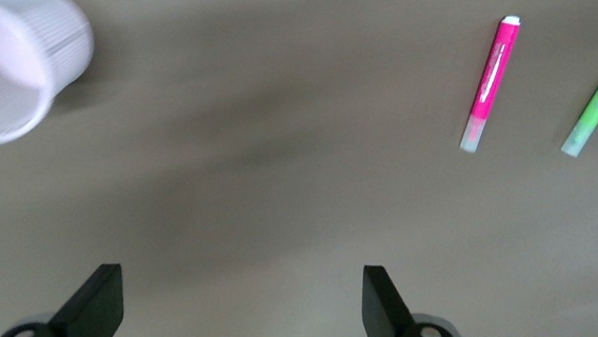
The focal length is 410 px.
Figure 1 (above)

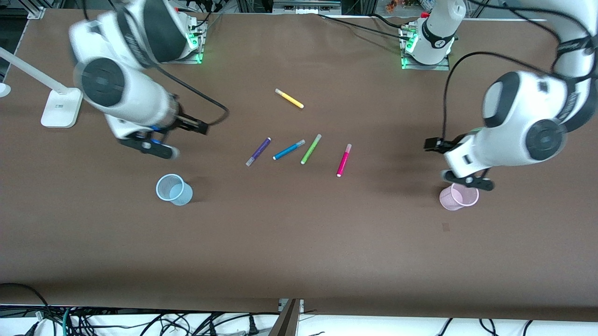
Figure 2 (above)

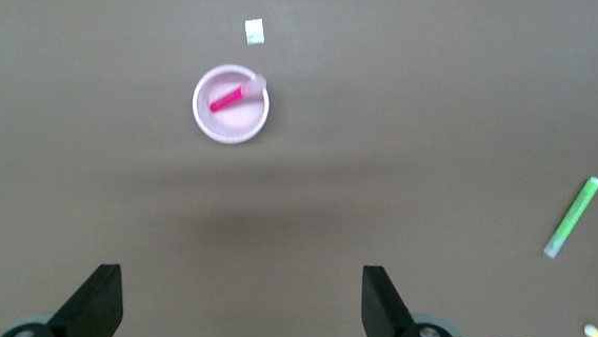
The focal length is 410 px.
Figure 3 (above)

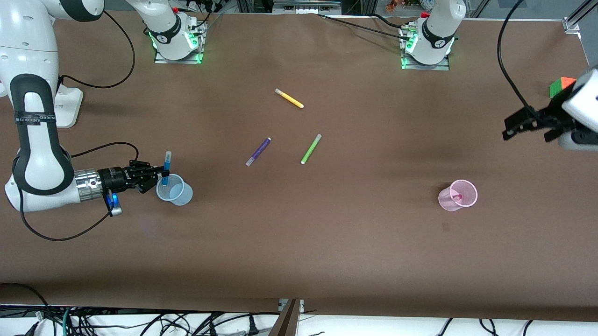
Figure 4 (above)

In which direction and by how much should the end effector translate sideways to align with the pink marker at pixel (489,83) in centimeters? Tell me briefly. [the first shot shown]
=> 21.4 cm to the right, roughly.
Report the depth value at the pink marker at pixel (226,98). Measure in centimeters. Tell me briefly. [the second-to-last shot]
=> That's 53.3 cm.
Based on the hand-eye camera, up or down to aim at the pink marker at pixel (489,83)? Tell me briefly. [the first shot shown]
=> In the picture, up.
